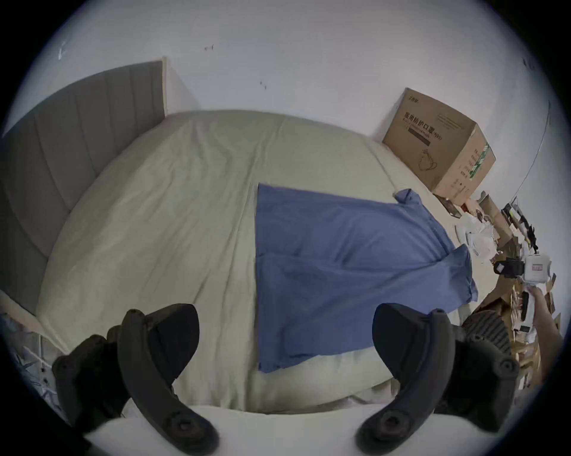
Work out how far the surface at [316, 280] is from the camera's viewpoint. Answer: I'd estimate 25.5 cm.
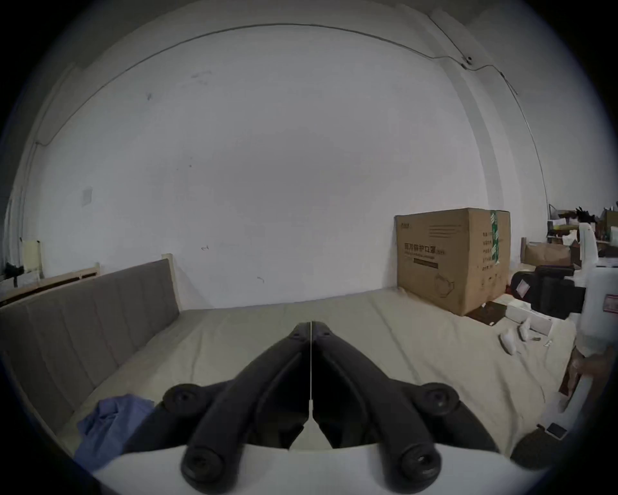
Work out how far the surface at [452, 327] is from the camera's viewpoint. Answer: I'd estimate 55.7 cm.
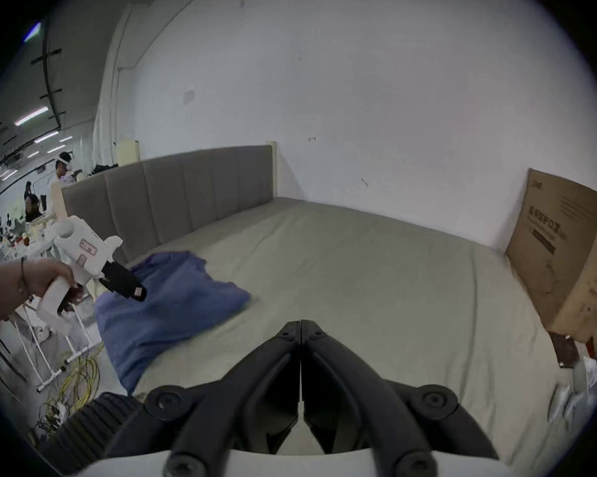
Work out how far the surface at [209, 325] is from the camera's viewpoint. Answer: I'd estimate 34.8 cm.
